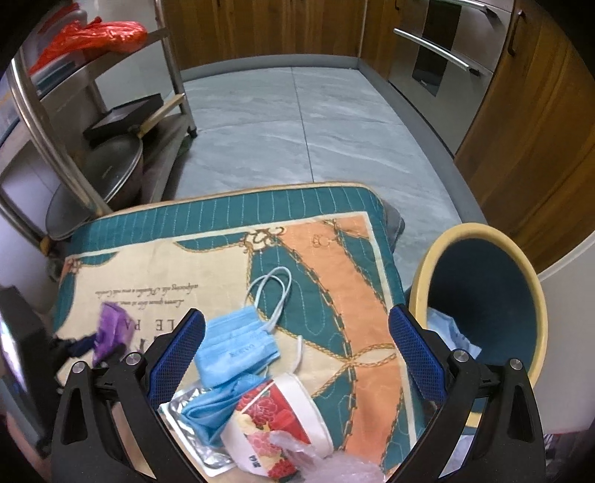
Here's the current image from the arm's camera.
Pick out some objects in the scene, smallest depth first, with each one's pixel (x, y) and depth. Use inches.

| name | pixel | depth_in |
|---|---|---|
| blue face mask | [208, 414] | 5.1 |
| red floral paper cup | [282, 402] | 5.7 |
| blue face mask | [237, 343] | 7.2 |

